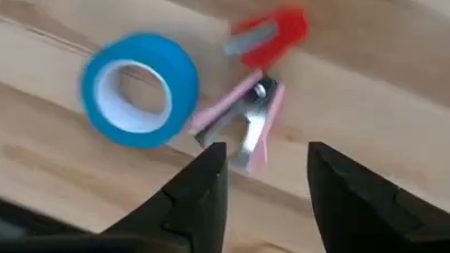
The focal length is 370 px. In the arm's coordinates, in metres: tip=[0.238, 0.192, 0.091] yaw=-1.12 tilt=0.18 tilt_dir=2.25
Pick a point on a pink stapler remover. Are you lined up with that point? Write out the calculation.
Pink stapler remover: pixel (248, 120)
Spot straight below the gripper: (290, 58)
Gap right in the image ≈ -0.022 m
Gap up in the image ≈ -0.036 m
Image right, in the arm's axes = (cos(yaw), sin(yaw)) = (cos(-1.12), sin(-1.12)) = (0.436, -0.900)
Image up, in the arm's axes = (-sin(yaw), cos(yaw)) = (0.900, 0.436)
Move = gap right · image right + gap up · image up = -0.022 · (0.436, -0.900) + (-0.036) · (0.900, 0.436) = (-0.042, 0.004) m
Goal = tip + move = (0.238, 0.192) + (-0.042, 0.004) = (0.196, 0.196) m
Length of the move = √((-0.042)² + 0.004²) = 0.042 m
Lined up (within 0.02 m)? 0.042 ≥ 0.02, so no
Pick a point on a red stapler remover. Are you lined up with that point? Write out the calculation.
Red stapler remover: pixel (267, 34)
Spot straight below the gripper: (290, 58)
Gap right in the image ≈ -0.013 m
Gap up in the image ≈ 0.015 m
Image right, in the arm's axes = (cos(yaw), sin(yaw)) = (cos(-1.12), sin(-1.12)) = (0.436, -0.900)
Image up, in the arm's axes = (-sin(yaw), cos(yaw)) = (0.900, 0.436)
Move = gap right · image right + gap up · image up = -0.013 · (0.436, -0.900) + 0.015 · (0.900, 0.436) = (0.008, 0.018) m
Goal = tip + move = (0.238, 0.192) + (0.008, 0.018) = (0.246, 0.210) m
Length of the move = √(0.008² + 0.018²) = 0.01970 m
Lined up (within 0.02 m)? 0.01970 < 0.02, so yes
